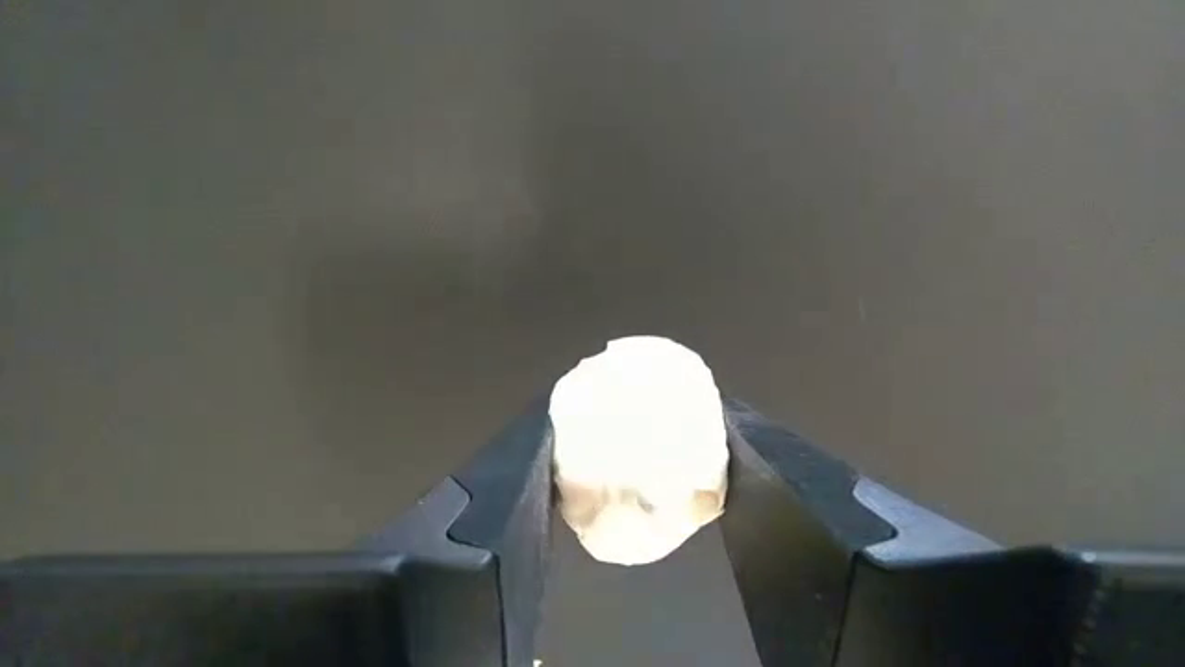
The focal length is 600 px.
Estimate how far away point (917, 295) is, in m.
0.15
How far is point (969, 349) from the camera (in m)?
0.16
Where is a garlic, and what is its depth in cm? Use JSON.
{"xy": [639, 469], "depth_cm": 9.0}
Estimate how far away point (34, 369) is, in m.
0.15
